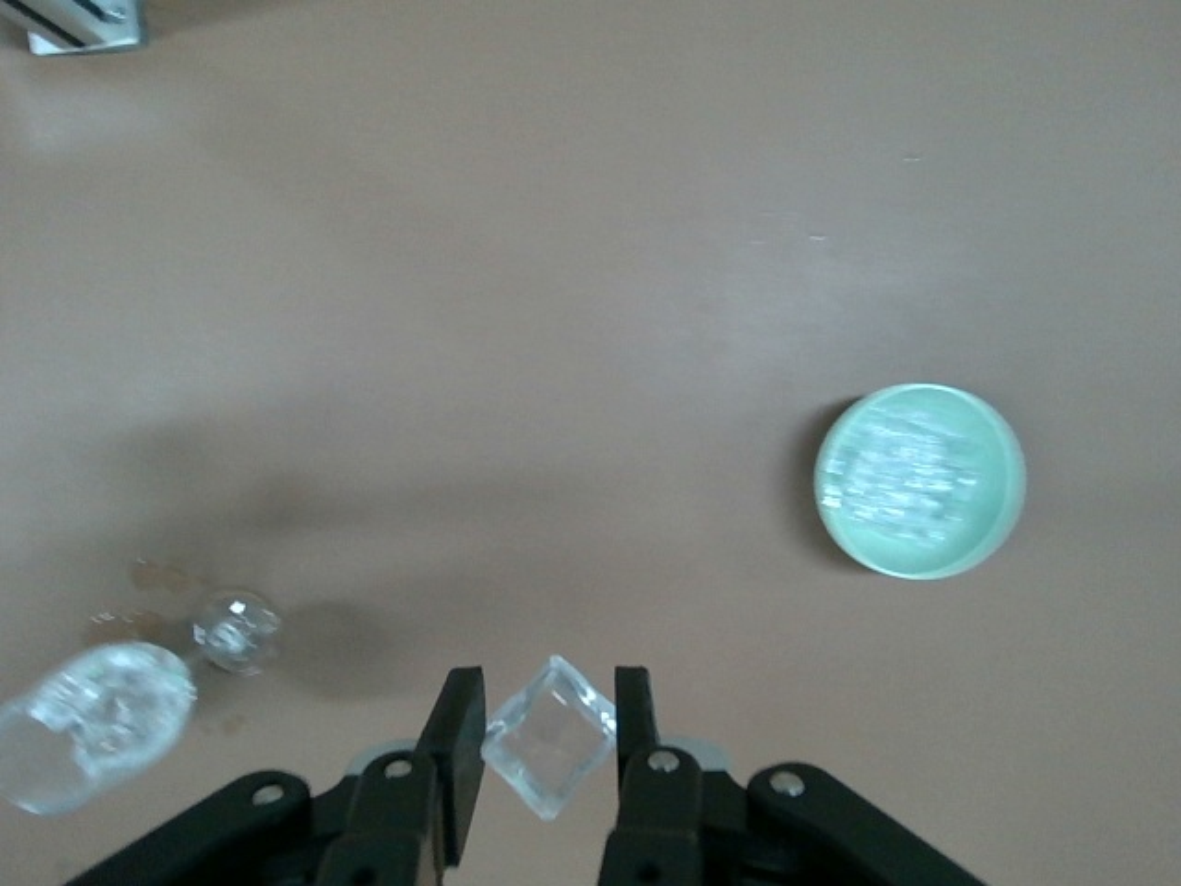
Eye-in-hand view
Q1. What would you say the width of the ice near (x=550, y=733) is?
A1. 32 mm

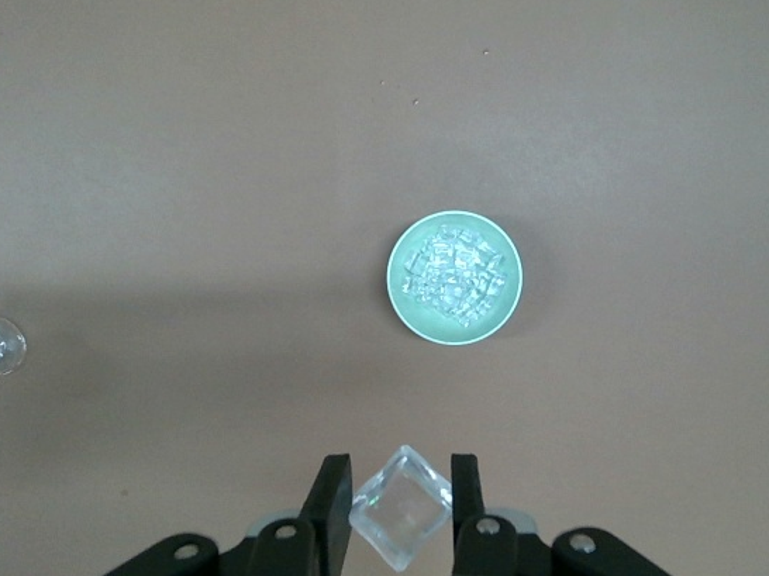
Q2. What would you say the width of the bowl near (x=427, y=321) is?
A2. 135 mm

